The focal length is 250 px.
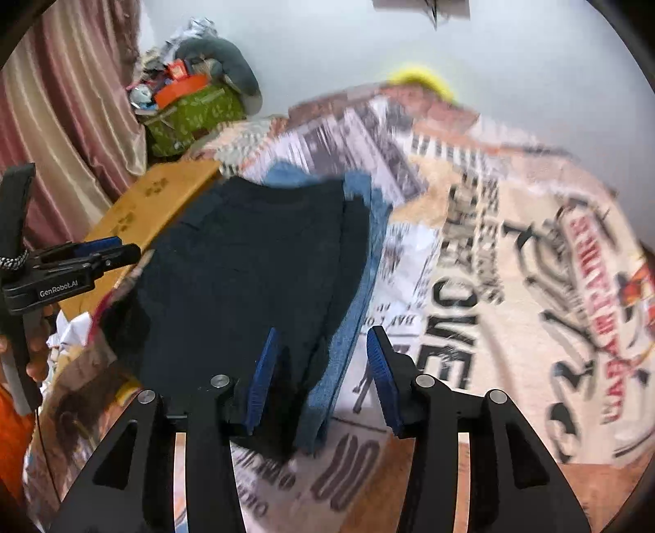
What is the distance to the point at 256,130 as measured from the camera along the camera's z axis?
0.70 metres

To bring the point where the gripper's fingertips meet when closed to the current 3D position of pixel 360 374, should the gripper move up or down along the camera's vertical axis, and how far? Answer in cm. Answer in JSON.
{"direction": "down", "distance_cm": 3.6}

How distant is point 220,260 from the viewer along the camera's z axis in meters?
0.22

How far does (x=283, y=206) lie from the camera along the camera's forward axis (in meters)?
0.25

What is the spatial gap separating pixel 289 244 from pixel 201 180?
418mm

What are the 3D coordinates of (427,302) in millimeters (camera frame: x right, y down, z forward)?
(84, 23, 186)

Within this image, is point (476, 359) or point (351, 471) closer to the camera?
point (351, 471)

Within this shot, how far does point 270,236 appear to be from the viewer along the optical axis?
23.2 centimetres

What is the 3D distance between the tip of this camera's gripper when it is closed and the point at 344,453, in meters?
0.08

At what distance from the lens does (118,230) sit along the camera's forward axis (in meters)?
0.46

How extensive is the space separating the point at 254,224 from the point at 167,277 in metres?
0.10

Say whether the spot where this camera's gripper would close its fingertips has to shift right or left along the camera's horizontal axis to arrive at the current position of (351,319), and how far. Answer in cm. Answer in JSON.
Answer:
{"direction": "right", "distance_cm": 2.2}

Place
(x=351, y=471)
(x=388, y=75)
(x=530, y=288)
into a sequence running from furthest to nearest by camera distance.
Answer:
(x=388, y=75)
(x=530, y=288)
(x=351, y=471)

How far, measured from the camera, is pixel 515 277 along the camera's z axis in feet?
0.61

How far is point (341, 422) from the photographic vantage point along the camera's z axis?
0.493 feet

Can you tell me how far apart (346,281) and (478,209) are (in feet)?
0.68

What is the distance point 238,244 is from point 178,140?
51.70 inches

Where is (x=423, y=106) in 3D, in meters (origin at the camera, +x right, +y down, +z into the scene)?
(0.187, -0.302, 0.360)

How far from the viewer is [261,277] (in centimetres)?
20.6

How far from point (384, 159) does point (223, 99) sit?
1290mm

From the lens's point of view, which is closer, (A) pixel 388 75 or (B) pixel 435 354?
(B) pixel 435 354

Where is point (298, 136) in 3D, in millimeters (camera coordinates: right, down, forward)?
(-40, -247, 409)

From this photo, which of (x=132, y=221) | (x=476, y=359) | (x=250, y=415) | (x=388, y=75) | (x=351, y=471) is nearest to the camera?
(x=250, y=415)

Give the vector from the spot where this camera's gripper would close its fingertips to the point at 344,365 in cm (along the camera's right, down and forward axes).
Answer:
(1.5, 2.8, 4.0)

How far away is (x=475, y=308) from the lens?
166 millimetres

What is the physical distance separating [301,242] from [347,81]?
1.19 m

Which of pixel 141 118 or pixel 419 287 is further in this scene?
pixel 141 118
